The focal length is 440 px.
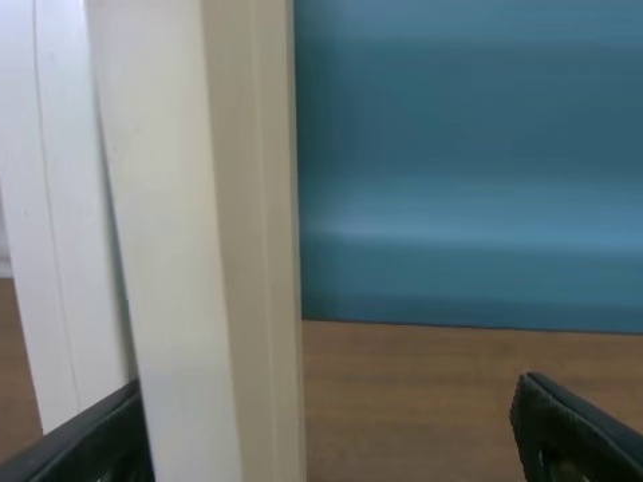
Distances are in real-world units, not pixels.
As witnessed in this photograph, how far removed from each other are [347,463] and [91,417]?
242mm

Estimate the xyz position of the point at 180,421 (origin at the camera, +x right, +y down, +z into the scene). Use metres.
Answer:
(-0.022, 0.028, 0.068)

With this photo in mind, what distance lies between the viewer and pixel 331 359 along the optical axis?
36.8 centimetres

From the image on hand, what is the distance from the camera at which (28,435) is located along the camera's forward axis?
1.023ft

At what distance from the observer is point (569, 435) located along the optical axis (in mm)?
69

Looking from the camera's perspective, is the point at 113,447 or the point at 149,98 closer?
the point at 149,98

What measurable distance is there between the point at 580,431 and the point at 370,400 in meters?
0.277

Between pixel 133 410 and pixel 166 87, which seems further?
pixel 133 410

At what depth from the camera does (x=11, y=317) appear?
1.390ft

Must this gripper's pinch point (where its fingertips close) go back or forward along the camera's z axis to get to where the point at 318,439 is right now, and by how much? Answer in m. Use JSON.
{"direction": "forward", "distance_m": 0.202}

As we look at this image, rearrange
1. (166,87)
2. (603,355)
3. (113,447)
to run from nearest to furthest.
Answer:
1. (166,87)
2. (113,447)
3. (603,355)

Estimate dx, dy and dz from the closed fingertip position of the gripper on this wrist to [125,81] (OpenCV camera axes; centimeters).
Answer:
(-2.9, -5.1, -4.3)

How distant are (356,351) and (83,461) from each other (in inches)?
12.36

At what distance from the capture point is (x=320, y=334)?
1.295ft

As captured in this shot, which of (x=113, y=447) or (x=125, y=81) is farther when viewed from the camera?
(x=113, y=447)

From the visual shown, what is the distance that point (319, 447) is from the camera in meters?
0.296

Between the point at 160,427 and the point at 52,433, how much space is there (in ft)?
0.068

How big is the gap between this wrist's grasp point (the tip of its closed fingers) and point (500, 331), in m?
0.328

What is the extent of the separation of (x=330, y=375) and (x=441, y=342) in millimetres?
104

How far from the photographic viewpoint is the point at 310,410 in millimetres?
324

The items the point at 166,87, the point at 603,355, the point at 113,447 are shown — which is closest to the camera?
the point at 166,87

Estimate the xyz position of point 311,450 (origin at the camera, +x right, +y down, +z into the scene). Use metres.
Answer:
(-0.006, 0.142, 0.295)

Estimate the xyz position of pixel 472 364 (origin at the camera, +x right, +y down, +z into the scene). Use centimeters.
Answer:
(12.5, 10.2, 35.6)

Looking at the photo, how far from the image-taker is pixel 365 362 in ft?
1.193

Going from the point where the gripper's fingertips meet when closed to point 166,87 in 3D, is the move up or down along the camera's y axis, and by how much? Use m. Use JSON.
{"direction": "up", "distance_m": 0.050}

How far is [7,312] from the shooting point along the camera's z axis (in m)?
0.432

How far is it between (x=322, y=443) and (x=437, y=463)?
78 mm
